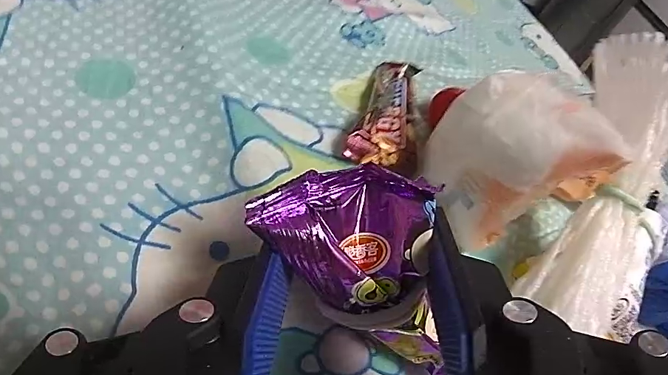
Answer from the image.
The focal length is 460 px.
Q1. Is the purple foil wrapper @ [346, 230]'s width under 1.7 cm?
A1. no

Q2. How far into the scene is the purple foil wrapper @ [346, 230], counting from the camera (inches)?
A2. 4.3 in

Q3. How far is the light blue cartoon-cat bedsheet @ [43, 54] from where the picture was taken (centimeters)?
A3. 14.1 cm

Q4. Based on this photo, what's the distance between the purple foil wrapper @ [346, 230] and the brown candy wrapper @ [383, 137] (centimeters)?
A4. 8.3 cm

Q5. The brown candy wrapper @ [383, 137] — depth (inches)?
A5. 7.5 in

